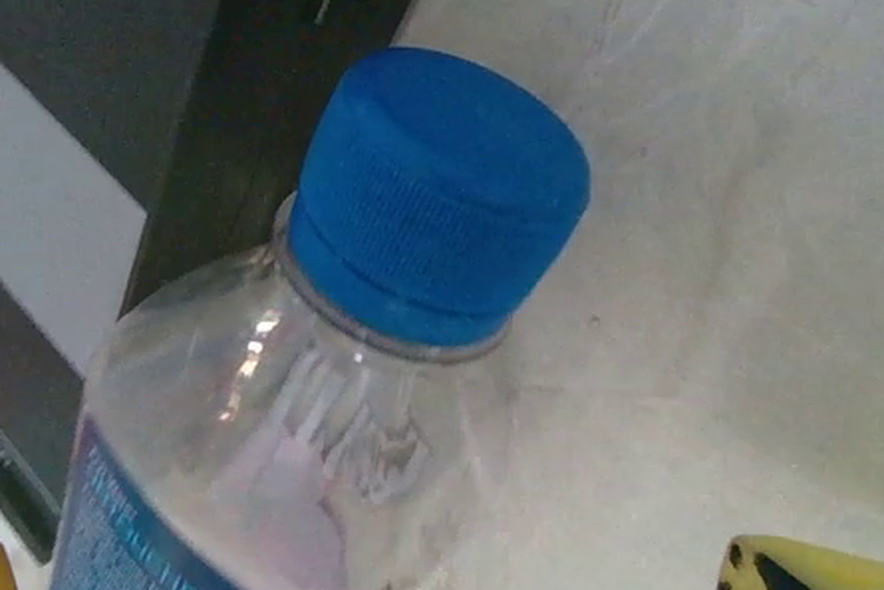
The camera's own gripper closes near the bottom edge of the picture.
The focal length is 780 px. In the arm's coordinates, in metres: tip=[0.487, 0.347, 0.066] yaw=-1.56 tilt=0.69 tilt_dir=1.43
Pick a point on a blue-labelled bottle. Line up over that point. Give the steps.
Blue-labelled bottle: pixel (293, 440)
Where the gripper would land: (364, 579)
Error right in the picture ≈ -0.010 m
Error up in the picture ≈ 0.016 m
Picture right, in the arm's axes = (cos(yaw), sin(yaw)) = (cos(-1.56), sin(-1.56)) = (0.011, -1.000)
Picture up, in the arm's axes = (-sin(yaw), cos(yaw)) = (1.000, 0.011)
Move = error right · picture right + error up · picture up = -0.010 · (0.011, -1.000) + 0.016 · (1.000, 0.011) = (0.016, 0.010) m
Goal = tip + move = (0.487, 0.347) + (0.016, 0.010) = (0.503, 0.357) m
Distance to move = √(0.016² + 0.010²) = 0.019 m
Lined up before moving (within 0.02 m)? 0.019 < 0.02, so yes
